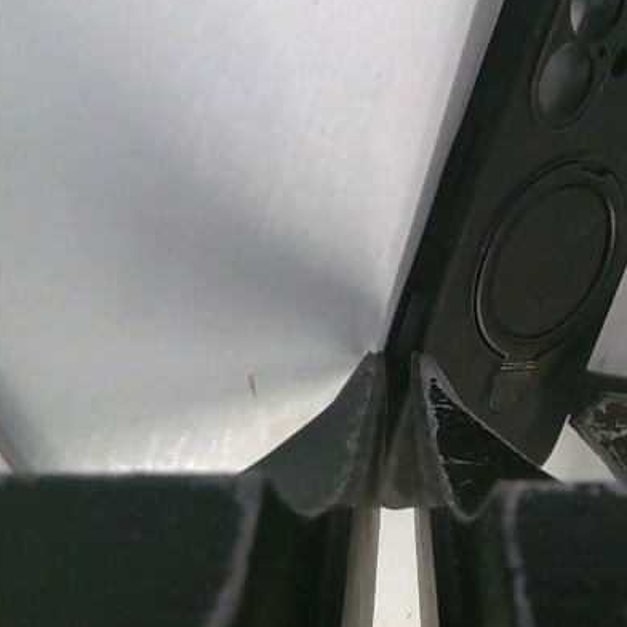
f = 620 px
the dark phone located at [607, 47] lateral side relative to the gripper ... right
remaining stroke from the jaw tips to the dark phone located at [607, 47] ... 0.048m
